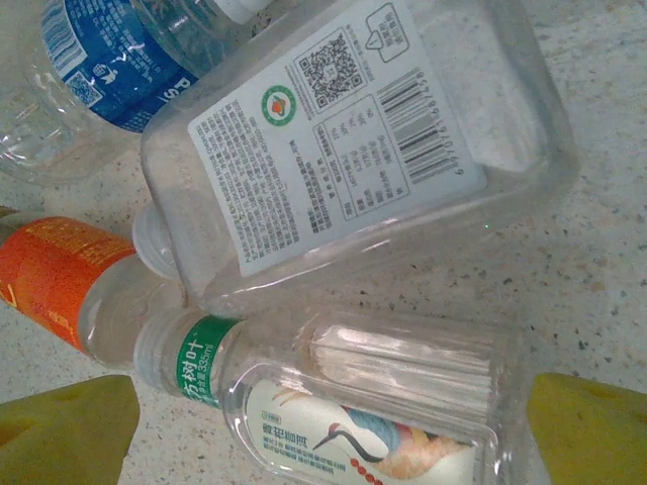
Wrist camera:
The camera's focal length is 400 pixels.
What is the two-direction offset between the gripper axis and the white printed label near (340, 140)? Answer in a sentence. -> You'd move 0.3 cm right and 4.8 cm up.
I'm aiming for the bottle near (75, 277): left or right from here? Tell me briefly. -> Left, no doubt.
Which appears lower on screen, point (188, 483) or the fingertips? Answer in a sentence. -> Point (188, 483) is lower in the image.
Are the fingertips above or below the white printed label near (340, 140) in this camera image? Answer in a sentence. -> In the camera image, the fingertips are below the white printed label near (340, 140).
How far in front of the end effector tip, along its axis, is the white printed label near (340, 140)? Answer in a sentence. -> It's 5.4 cm.
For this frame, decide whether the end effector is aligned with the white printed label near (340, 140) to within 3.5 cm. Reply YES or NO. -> NO.
